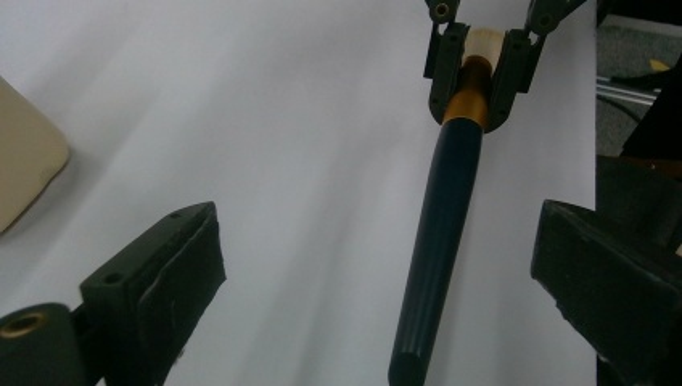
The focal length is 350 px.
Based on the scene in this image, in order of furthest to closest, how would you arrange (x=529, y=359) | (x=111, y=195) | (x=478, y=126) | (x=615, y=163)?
(x=615, y=163)
(x=111, y=195)
(x=529, y=359)
(x=478, y=126)

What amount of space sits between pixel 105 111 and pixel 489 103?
0.248m

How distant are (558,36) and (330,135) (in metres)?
0.213

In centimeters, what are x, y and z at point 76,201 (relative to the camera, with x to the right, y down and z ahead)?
(-16.1, 0.5, 21.0)

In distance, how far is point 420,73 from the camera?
0.871 ft

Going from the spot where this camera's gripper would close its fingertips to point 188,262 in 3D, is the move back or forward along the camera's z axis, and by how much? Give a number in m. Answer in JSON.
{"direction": "back", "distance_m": 0.036}

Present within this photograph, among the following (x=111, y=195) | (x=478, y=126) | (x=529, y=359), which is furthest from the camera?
(x=111, y=195)

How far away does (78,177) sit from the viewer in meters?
0.218

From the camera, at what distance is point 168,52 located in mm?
272

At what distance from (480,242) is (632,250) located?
0.448ft

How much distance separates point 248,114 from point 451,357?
19.4 centimetres

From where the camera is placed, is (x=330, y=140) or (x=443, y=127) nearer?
(x=443, y=127)

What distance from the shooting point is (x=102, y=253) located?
19.5 cm

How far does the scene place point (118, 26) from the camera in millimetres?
285

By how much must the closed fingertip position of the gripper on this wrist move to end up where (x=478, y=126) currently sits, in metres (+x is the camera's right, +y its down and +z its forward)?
(0.045, -0.034, 0.025)

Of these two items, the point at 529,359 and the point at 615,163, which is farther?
the point at 615,163

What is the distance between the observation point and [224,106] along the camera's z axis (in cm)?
24.6

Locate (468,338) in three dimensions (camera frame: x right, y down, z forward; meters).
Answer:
(0.065, 0.074, 0.176)

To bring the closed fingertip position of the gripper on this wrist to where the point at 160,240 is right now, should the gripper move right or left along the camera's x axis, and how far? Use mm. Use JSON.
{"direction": "left", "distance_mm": 48}

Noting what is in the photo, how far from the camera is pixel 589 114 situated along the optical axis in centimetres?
24.6

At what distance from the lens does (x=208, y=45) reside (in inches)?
10.85

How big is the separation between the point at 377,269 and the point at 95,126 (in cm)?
21.2

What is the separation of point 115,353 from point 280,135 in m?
0.187

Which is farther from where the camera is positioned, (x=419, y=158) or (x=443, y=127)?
(x=419, y=158)

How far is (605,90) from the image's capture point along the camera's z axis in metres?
1.076

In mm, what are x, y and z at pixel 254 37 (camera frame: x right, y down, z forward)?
(-70, -125, 281)

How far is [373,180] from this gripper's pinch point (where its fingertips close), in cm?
10.7
